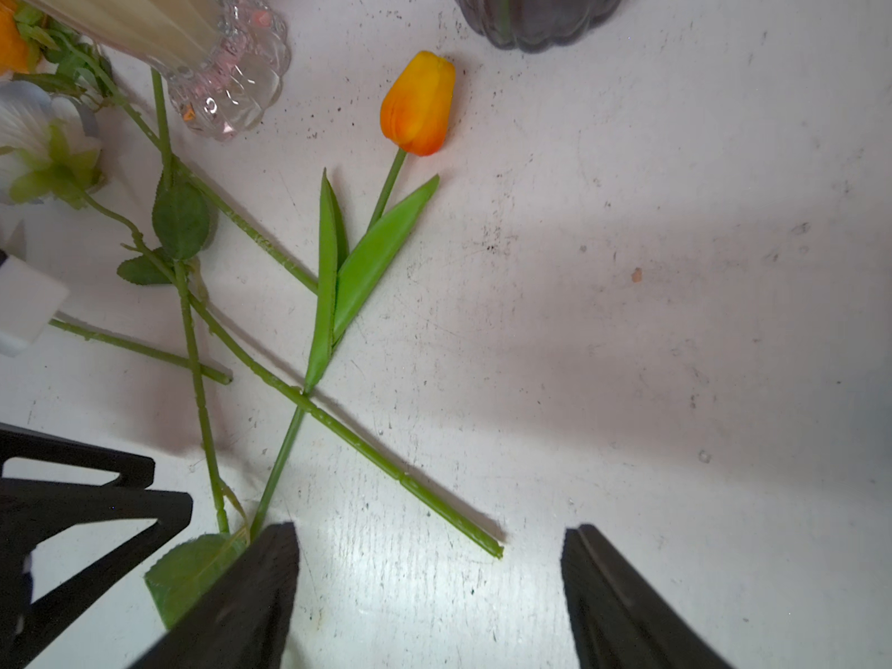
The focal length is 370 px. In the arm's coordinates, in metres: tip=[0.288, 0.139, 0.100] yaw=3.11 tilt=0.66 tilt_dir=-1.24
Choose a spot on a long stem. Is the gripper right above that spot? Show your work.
Long stem: pixel (85, 333)
Where the gripper would land: (491, 473)
Offset right in the picture: about -0.296 m
Offset up in the picture: about 0.076 m
Picture right, in the arm's axes = (cos(yaw), sin(yaw)) = (cos(3.11), sin(3.11)) = (-1.000, 0.032)
Picture up, in the arm's axes = (-sin(yaw), cos(yaw)) = (-0.032, -1.000)
Move = offset right * picture right + offset up * picture up = -0.296 * (-1.000, 0.032) + 0.076 * (-0.032, -1.000) = (0.294, -0.085) m
Target = tip + move = (0.288, 0.139) + (0.294, -0.085) = (0.582, 0.054) m
Length of the move = sqrt(0.294^2 + (-0.085)^2) = 0.306 m
Lined up (within 0.02 m)? 0.306 >= 0.02, so no
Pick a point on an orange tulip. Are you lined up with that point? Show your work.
Orange tulip: pixel (416, 105)
Where the gripper would land: (491, 473)
Offset right in the picture: about -0.029 m
Offset up in the picture: about 0.167 m
Picture right, in the arm's axes = (cos(yaw), sin(yaw)) = (cos(3.11), sin(3.11)) = (-1.000, 0.032)
Picture up, in the arm's axes = (-sin(yaw), cos(yaw)) = (-0.032, -1.000)
Move = offset right * picture right + offset up * picture up = -0.029 * (-1.000, 0.032) + 0.167 * (-0.032, -1.000) = (0.024, -0.168) m
Target = tip + move = (0.288, 0.139) + (0.024, -0.168) = (0.312, -0.029) m
Length of the move = sqrt(0.024^2 + (-0.168)^2) = 0.170 m
Lined up (within 0.02 m)? 0.170 >= 0.02, so no
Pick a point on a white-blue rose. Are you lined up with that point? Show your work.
White-blue rose: pixel (22, 137)
Where the gripper would land: (491, 473)
Offset right in the picture: about -0.299 m
Offset up in the picture: about 0.191 m
Picture right, in the arm's axes = (cos(yaw), sin(yaw)) = (cos(3.11), sin(3.11)) = (-1.000, 0.032)
Picture up, in the arm's axes = (-sin(yaw), cos(yaw)) = (-0.032, -1.000)
Move = offset right * picture right + offset up * picture up = -0.299 * (-1.000, 0.032) + 0.191 * (-0.032, -1.000) = (0.293, -0.201) m
Target = tip + move = (0.288, 0.139) + (0.293, -0.201) = (0.581, -0.062) m
Length of the move = sqrt(0.293^2 + (-0.201)^2) = 0.355 m
Lined up (within 0.02 m)? 0.355 >= 0.02, so no
